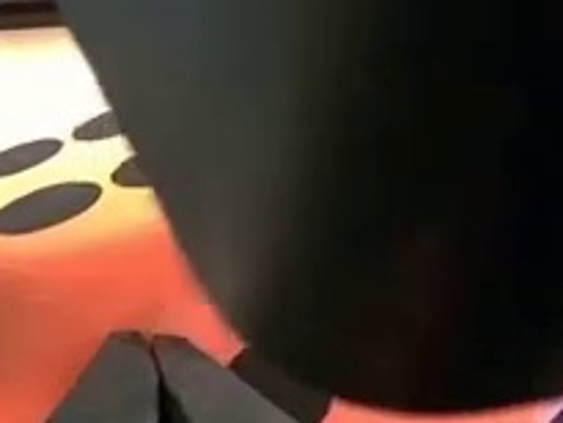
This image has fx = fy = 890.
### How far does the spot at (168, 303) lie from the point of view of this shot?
10.8 cm.

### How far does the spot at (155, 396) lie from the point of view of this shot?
8.6 cm.

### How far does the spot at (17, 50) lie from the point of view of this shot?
38.3 cm.

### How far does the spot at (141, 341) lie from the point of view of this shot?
10.2 cm.

